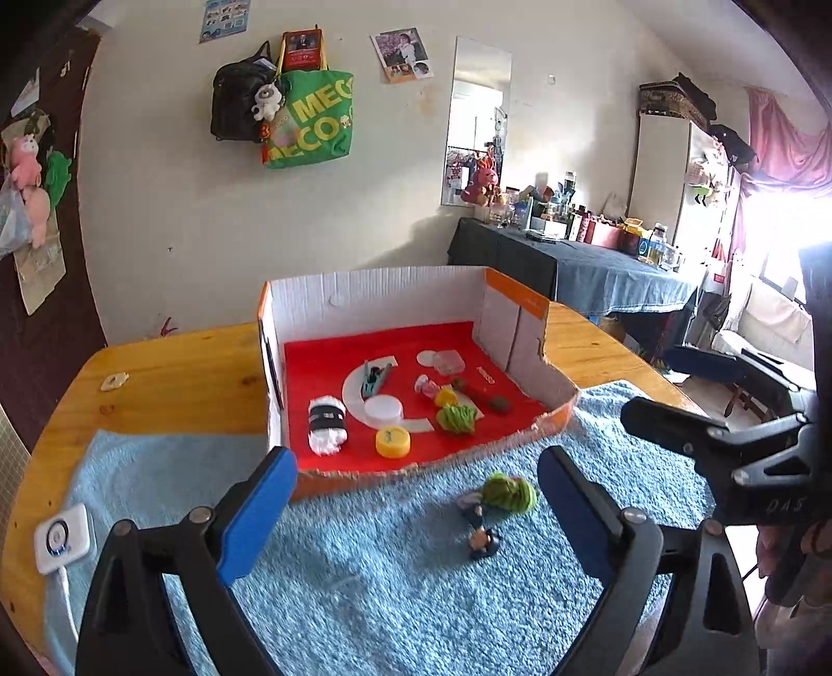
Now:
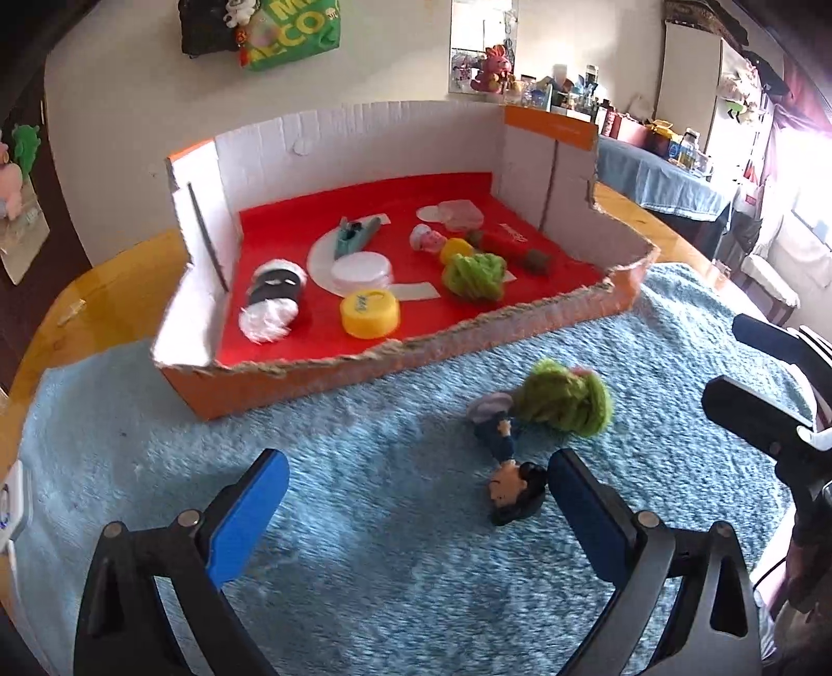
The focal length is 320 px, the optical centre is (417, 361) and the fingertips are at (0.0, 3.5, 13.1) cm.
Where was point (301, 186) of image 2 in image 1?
[333, 329]
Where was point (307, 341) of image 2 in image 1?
[352, 457]
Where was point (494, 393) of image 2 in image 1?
[469, 492]
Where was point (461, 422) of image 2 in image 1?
[450, 507]
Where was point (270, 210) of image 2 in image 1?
[309, 346]
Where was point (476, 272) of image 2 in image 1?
[458, 418]
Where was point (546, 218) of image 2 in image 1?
[510, 363]
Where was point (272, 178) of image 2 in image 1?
[312, 321]
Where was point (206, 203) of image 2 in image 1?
[272, 344]
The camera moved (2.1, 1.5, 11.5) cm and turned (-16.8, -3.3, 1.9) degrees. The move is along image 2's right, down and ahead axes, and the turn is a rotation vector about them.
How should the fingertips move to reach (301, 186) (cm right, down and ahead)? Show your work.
In image 1: (333, 329)
Lens distortion: too large to triangulate
Depth by eye ≈ 24.6 cm
Right of the camera ≈ -10.6 cm
Down from the camera ≈ -15.9 cm
Offset = (right, down, depth) - fingertips = (-10.6, -15.9, 24.6) - (0.0, 3.5, 13.1) = (-10.6, -19.4, 11.5) cm
Between the fingers? no
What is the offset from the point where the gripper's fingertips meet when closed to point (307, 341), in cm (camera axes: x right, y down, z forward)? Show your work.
In image 1: (352, 457)
Lens distortion: small
With the camera's turn undone = (352, 457) rotated by (16.8, 3.3, -1.9) degrees = (375, 362)
Disparity in x = 375 - 307 = 68 px
Pixels from centre = 375 - 417 = -42 px
Depth = (focal length * move right - pixels from centre * move ahead) / disparity = (320 * 2.1 - (-42) * 11.5) / 68 = (672 - (-483)) / 68 = 1155 / 68 = 17.0 cm
Right of the camera ≈ -6.2 cm
Down from the camera ≈ -1.1 cm
Offset = (right, down, depth) - fingertips = (-6.2, -1.1, 17.0) - (0.0, 3.5, 13.1) = (-6.2, -4.6, 3.9) cm
Between the fingers? no
